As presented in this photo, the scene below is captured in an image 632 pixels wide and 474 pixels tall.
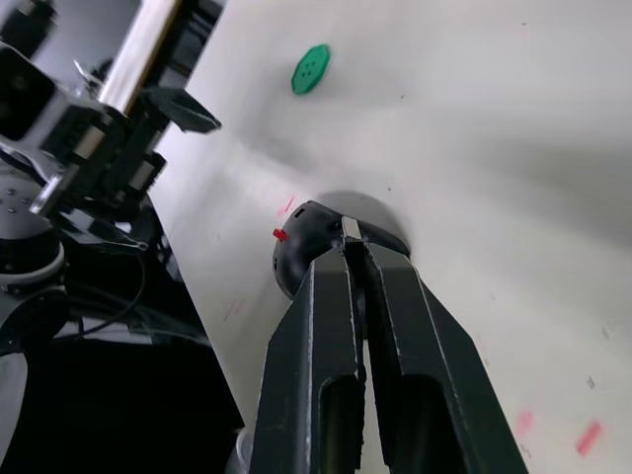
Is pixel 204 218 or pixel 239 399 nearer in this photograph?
pixel 239 399

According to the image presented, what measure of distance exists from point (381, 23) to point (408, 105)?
0.088 meters

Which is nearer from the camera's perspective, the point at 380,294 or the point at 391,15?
the point at 380,294

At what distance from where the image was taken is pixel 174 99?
8.46 inches

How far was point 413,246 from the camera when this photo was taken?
7.61 inches

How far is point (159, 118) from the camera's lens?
24.4cm

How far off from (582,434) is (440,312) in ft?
0.311

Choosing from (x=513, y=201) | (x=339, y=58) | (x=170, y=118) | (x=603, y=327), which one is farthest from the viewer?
(x=339, y=58)

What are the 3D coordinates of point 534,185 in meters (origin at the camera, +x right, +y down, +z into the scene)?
(0.090, -0.020, 0.156)

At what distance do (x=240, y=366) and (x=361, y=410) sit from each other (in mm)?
229

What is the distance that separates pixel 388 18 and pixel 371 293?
0.255 m

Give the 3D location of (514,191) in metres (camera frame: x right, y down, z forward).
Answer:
(0.085, -0.018, 0.161)

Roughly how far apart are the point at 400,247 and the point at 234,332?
15.9 centimetres

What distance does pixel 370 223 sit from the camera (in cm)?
21.2

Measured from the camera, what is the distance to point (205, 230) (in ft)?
1.280

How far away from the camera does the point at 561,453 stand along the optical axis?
12.2 cm

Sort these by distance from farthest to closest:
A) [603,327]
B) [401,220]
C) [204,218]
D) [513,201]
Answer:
[204,218], [401,220], [513,201], [603,327]

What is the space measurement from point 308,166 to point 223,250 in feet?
0.387

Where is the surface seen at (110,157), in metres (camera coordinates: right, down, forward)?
(-0.127, -0.047, 0.238)

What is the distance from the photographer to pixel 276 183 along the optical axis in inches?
12.34

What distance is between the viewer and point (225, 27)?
568 mm

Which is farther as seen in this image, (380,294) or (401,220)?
(401,220)

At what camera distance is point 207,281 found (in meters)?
0.351
